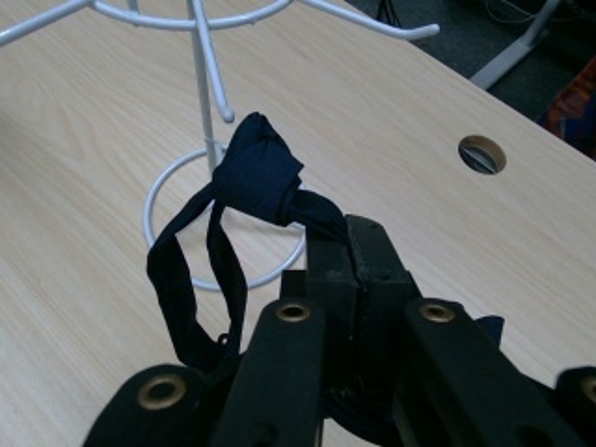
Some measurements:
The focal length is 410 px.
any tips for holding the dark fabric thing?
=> grip it firmly by the knot
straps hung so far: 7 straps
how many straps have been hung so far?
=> 7 straps
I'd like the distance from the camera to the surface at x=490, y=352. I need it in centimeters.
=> 6.2 centimeters.
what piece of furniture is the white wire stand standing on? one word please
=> table
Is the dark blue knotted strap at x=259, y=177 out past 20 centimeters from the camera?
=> Nope.
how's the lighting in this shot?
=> a bit dim, but clear enough
